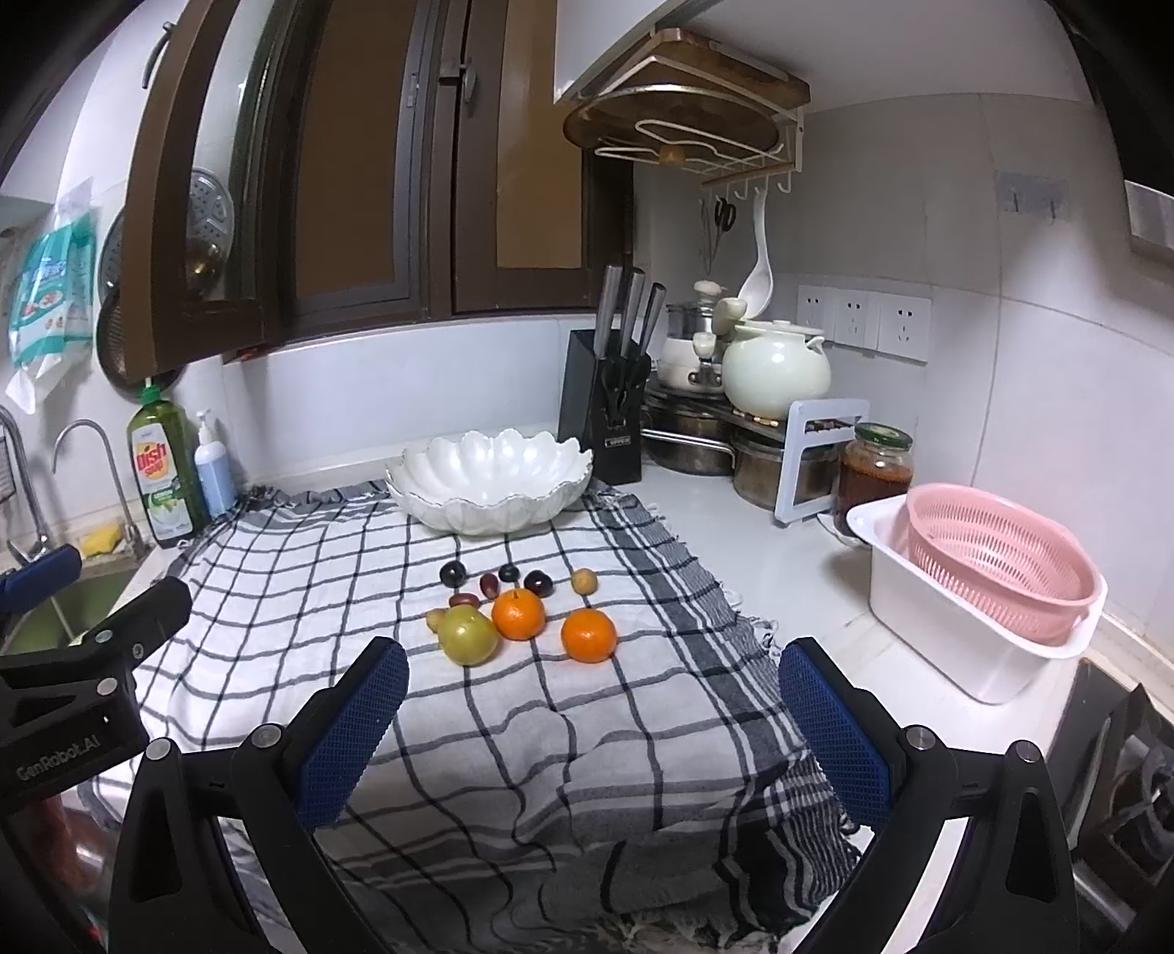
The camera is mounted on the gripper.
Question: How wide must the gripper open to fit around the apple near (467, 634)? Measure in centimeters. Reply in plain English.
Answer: 4.8 cm wide.

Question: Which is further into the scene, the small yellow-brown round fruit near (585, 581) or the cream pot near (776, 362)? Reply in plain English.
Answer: The cream pot, by depth.

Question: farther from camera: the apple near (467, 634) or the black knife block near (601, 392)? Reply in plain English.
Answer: The more distant is the black knife block.

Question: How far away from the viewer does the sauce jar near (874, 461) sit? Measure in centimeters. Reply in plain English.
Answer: Depth: 48.4 cm.

